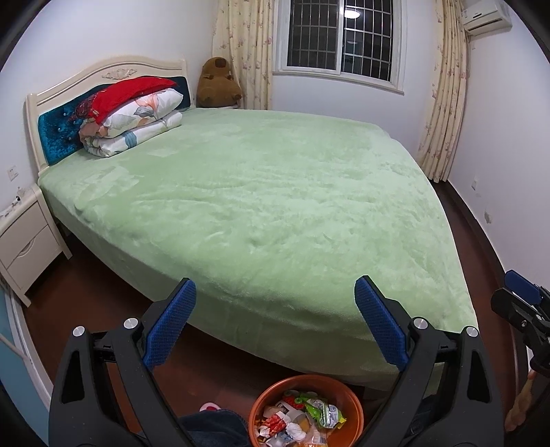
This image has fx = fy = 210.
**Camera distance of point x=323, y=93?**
204.6 centimeters

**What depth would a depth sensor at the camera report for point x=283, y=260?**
32.4 centimeters

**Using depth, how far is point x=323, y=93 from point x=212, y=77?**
131.2 centimeters

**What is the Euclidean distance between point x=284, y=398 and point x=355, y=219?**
49.4 centimeters

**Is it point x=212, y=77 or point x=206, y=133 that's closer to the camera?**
point x=206, y=133

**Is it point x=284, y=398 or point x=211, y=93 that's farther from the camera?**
point x=211, y=93

